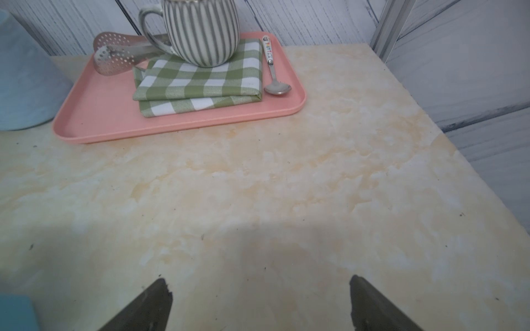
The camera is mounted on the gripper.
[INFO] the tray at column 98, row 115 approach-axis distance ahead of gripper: 0.179 metres
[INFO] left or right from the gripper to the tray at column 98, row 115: Left
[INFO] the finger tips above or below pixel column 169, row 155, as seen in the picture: Below
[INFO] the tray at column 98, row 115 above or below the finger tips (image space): Above
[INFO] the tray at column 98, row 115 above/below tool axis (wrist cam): Up: 0.047 metres
